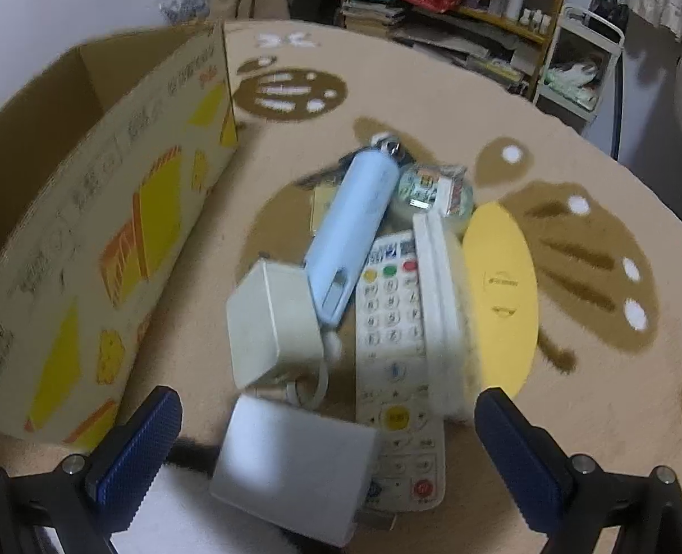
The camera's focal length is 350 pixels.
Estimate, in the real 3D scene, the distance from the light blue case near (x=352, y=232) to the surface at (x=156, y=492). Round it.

Around 17 centimeters.

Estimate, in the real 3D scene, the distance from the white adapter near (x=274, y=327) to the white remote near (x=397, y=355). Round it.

Around 6 centimeters.

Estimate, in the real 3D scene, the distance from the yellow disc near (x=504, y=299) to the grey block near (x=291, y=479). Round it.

Around 15 centimeters.

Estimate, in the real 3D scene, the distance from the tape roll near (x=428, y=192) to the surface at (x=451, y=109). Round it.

Around 16 centimeters.

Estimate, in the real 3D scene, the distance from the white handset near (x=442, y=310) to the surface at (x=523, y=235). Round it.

Around 12 centimeters.

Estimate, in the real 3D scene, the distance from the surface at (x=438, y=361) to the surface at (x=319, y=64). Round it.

Around 35 centimeters.

